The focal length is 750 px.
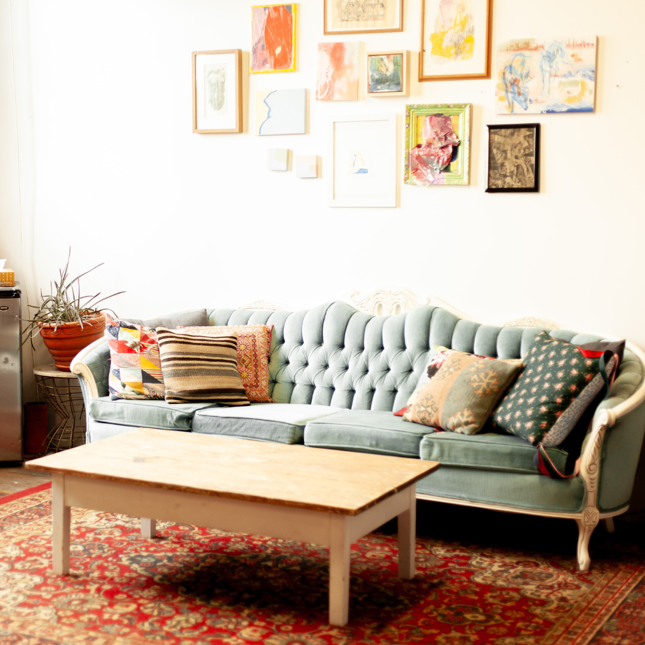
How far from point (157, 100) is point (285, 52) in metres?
0.83

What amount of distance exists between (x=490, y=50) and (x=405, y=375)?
1608mm

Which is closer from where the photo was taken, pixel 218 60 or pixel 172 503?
pixel 172 503

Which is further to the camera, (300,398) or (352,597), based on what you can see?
(300,398)

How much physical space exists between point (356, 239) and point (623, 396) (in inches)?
64.0

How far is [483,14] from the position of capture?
360cm

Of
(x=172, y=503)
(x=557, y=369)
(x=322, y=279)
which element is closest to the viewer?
(x=172, y=503)

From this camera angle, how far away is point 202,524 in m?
2.39

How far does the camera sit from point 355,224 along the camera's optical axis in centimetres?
396

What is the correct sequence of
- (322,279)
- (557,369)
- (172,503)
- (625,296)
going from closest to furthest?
(172,503) < (557,369) < (625,296) < (322,279)

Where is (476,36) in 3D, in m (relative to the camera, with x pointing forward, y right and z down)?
(3.62, 0.74, -1.38)

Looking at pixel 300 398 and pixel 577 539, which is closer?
pixel 577 539

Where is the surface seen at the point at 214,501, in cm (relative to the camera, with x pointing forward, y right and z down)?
(237, -34, 56)

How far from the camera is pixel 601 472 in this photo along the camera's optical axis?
279 centimetres

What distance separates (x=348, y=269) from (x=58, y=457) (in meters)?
1.87

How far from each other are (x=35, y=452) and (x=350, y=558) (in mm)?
2332

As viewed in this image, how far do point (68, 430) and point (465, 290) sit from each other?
8.43 ft

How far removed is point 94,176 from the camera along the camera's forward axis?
450 centimetres

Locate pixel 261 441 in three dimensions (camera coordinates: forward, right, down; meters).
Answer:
(3.05, -0.25, 0.48)

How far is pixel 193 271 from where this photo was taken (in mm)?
4348

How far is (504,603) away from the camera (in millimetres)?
2457

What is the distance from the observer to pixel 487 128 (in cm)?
365

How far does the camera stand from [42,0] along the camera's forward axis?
178 inches
